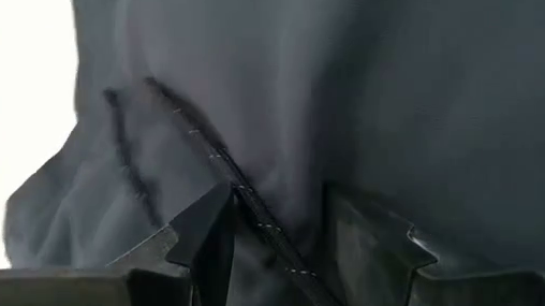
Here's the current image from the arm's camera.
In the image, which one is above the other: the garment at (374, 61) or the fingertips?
In the image, the garment at (374, 61) is above the fingertips.
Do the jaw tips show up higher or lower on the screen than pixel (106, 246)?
The jaw tips are higher in the picture.
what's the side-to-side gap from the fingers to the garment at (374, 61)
Best guess: 0.027m to the right.
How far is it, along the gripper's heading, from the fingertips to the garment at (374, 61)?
Approx. 0.006m.
